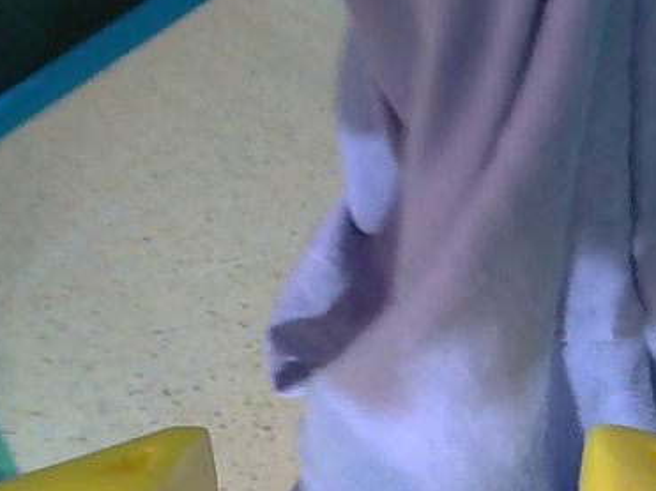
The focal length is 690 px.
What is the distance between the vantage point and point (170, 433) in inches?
3.57

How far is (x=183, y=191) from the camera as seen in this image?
501 mm

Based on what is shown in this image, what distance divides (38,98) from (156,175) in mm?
200

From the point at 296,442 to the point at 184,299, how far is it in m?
0.126

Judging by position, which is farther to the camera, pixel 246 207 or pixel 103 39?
pixel 103 39

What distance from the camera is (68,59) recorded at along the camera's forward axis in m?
0.666

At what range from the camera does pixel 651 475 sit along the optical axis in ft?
0.239

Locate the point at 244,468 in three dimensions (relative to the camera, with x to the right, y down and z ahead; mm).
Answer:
(-42, 115, 367)

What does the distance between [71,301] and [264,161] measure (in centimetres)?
15.8

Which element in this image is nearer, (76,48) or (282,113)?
(282,113)

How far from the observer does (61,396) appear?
1.402ft

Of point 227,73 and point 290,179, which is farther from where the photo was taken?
point 227,73

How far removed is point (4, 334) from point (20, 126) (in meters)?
0.216

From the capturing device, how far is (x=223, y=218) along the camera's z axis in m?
0.475

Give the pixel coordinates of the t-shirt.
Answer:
[508,216]

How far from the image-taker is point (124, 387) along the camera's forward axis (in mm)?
418

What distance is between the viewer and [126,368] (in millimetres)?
426

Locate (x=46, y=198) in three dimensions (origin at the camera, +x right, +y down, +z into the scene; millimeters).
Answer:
(-211, -36, 539)
